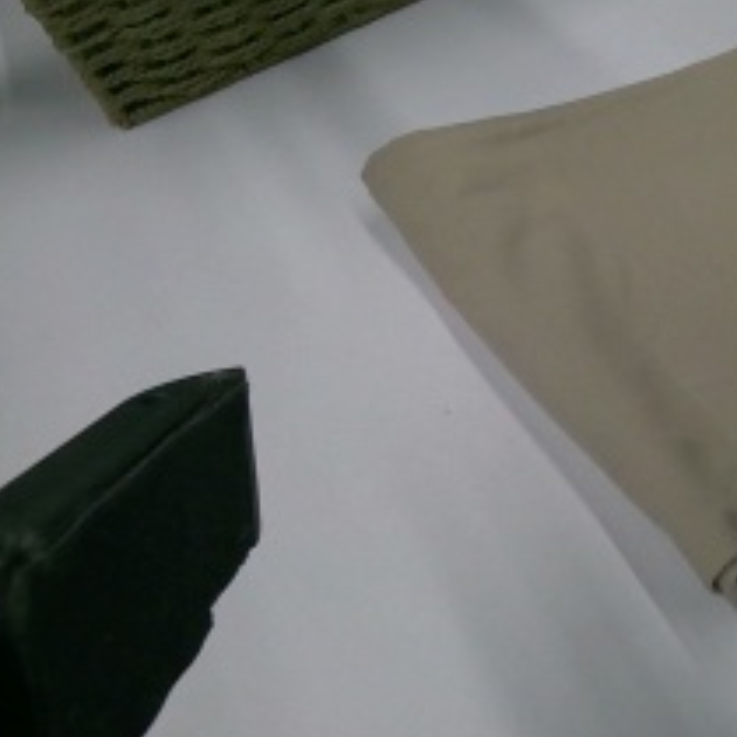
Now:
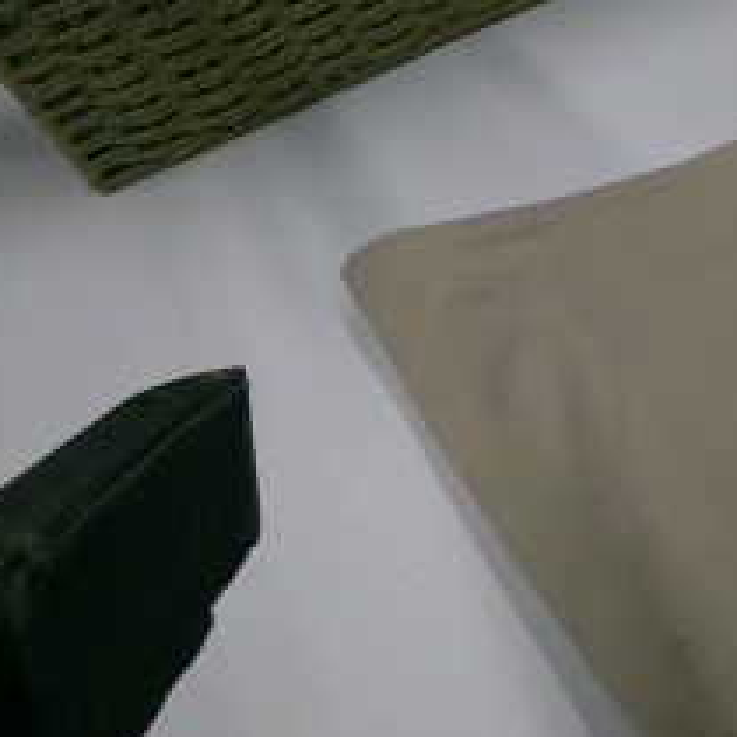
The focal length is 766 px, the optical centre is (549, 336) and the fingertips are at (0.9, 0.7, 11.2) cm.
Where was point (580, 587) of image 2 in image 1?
[594, 413]
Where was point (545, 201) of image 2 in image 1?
[547, 107]
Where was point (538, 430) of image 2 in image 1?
[550, 288]
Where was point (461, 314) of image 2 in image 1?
[475, 198]
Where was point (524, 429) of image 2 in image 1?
[538, 288]
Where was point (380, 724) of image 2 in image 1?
[422, 542]
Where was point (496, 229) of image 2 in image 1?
[503, 130]
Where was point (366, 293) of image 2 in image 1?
[386, 185]
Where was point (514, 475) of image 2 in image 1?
[530, 325]
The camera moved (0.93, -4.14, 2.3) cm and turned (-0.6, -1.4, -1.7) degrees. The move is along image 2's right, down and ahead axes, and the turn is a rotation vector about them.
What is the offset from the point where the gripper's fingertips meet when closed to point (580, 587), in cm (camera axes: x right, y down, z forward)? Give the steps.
Same point in image 1: (594, 413)
Lens distortion: small
Without the rotation = (594, 413) rotated by (0.6, 1.4, 1.7) degrees = (611, 407)
Disparity in y = 407 - 587 = -180 px
Pixels from centre = 407 - 336 = 71 px
Depth = (focal length · move down - pixels from centre · move ahead) / disparity = (766 · (-4.14) - 71 · 2.3) / (-180) = (-3171.24 - 163.3) / (-180) = -3334.54 / (-180) = 18.5 cm
Right of the camera = (x - centre x) · depth / focal length = (580 - 549) · 18.5 / 766 = 0.7 cm
Down from the camera = (y - centre y) · depth / focal length = (587 - 336) · 18.5 / 766 = 6.1 cm
From the fingertips = (right, down, depth) - fingertips = (0.7, 6.1, 18.5) - (0.9, 0.7, 11.2) = (-0.2, 5.4, 7.3) cm
Would the fingertips close on that exact spot? no
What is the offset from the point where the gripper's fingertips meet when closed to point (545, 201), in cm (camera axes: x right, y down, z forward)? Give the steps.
Same point in image 1: (547, 107)
Lens distortion: small
Without the rotation = (547, 107) rotated by (0.6, 1.4, 1.7) degrees = (573, 98)
Disparity in y = 98 - 201 = -103 px
Pixels from centre = 98 - 336 = -238 px
Depth = (focal length · move down - pixels from centre · move ahead) / disparity = (766 · (-4.14) - (-238) · 2.3) / (-103) = (-3171.24 - (-547.4)) / (-103) = -2623.84 / (-103) = 25.5 cm
Right of the camera = (x - centre x) · depth / focal length = (545 - 549) · 25.5 / 766 = -0.1 cm
Down from the camera = (y - centre y) · depth / focal length = (201 - 336) · 25.5 / 766 = -4.5 cm
From the fingertips = (right, down, depth) - fingertips = (-0.1, -4.5, 25.5) - (0.9, 0.7, 11.2) = (-1.0, -5.2, 14.3) cm
Would the fingertips close on that exact spot? no
